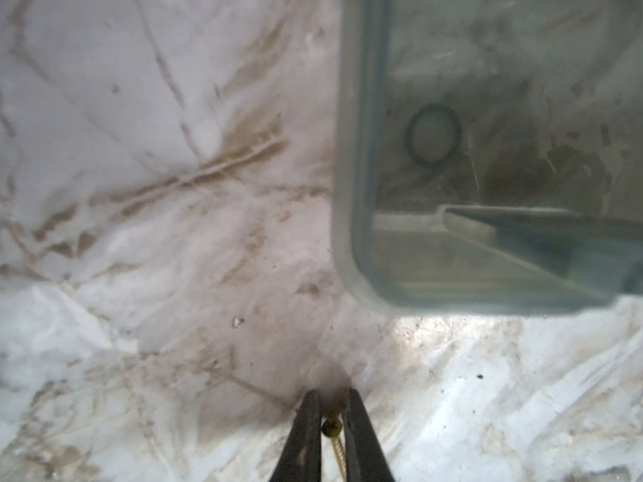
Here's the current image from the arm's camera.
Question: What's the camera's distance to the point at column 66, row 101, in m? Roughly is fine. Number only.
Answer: 0.08

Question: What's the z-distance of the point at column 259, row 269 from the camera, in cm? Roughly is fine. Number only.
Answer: 9

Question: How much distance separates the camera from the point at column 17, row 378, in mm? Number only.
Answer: 94

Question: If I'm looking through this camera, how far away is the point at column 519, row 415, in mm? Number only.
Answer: 96

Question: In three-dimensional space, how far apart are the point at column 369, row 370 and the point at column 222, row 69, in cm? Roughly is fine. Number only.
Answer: 10

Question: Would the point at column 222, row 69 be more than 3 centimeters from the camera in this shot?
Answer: Yep

